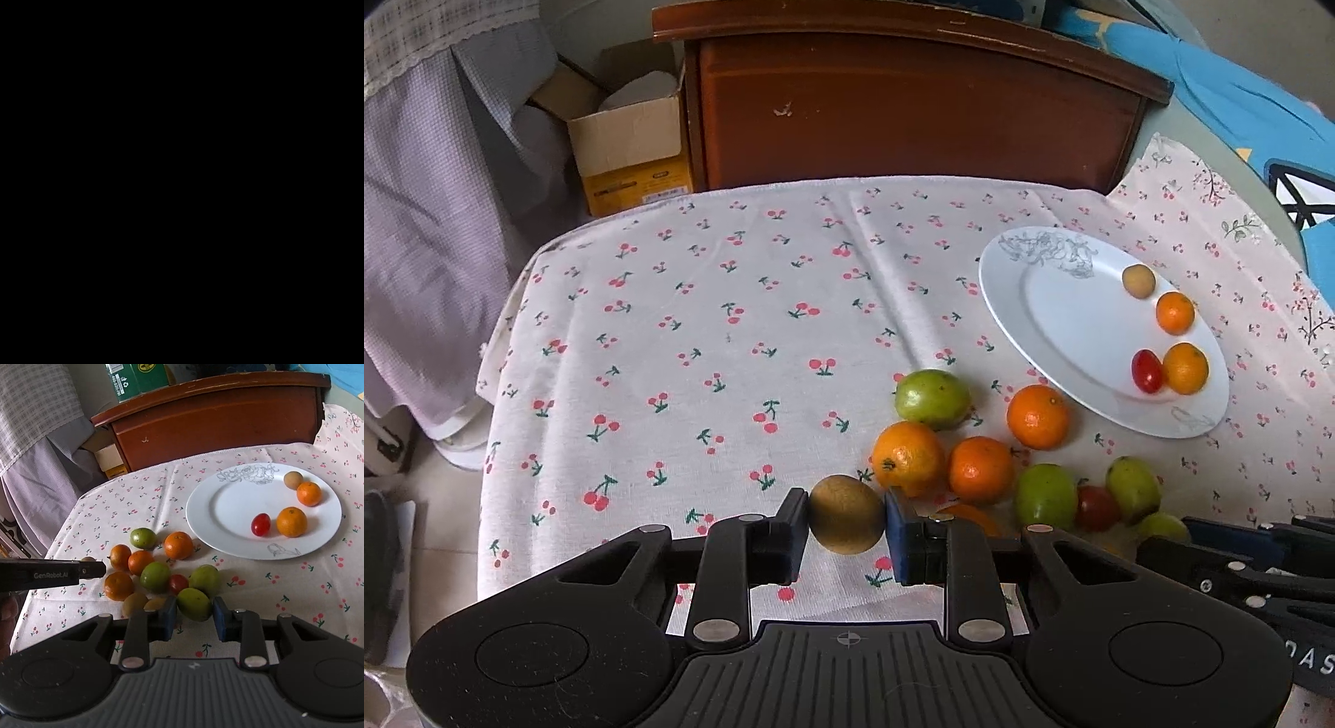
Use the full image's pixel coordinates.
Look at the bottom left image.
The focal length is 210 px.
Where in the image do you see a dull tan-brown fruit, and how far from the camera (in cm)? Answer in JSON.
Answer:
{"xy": [293, 480], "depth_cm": 24.4}

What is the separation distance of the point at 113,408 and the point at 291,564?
1.345 feet

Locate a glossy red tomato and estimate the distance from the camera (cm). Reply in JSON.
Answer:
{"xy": [260, 524], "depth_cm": 20.8}

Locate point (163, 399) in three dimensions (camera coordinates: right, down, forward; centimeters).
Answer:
(-3.8, -27.2, 31.7)

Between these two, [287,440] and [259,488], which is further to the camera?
[287,440]

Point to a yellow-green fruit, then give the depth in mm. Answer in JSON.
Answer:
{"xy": [194, 603], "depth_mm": 135}

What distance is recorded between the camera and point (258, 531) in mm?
209

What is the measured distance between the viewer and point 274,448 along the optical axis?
355mm

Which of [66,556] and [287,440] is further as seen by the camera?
[287,440]

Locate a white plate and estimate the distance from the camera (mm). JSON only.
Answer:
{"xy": [224, 510], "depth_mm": 267}

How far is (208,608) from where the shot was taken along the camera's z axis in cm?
13.6

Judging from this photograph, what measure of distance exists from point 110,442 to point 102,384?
28.4cm

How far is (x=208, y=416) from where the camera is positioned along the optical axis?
13.62 inches

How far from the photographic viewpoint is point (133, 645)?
2.61 inches

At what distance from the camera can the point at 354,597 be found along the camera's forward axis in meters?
0.14

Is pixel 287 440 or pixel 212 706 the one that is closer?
pixel 212 706

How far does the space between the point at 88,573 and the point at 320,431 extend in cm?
45.7

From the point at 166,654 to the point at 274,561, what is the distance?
5.34 inches

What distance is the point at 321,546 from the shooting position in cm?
18.6

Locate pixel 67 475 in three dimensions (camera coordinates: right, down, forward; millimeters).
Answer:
(-339, -210, 527)

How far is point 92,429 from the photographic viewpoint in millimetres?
613
